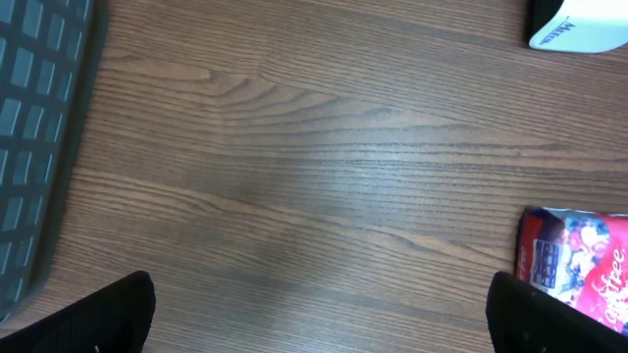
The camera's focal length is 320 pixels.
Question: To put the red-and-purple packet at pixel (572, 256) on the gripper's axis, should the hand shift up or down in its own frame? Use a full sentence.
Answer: For pointing at the red-and-purple packet at pixel (572, 256), the required vertical shift in the gripper frame is down.

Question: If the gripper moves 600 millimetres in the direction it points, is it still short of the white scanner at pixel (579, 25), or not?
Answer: No.

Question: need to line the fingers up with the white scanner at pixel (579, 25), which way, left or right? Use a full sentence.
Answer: Relative to the end effector, the white scanner at pixel (579, 25) falls on the right.

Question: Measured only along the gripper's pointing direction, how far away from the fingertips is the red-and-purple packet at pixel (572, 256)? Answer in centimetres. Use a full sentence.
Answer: The approach-axis offset between the TCP and the red-and-purple packet at pixel (572, 256) is 13.8 centimetres.

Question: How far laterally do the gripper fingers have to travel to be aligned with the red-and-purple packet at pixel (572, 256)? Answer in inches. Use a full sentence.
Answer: Taken left-right from the claw, the red-and-purple packet at pixel (572, 256) is located 8.5 inches to the right.

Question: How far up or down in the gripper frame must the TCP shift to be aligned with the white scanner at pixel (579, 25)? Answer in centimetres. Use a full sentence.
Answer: For the arm to point straight at the white scanner at pixel (579, 25), its up/down shift in the gripper's frame is 7.0 centimetres up.

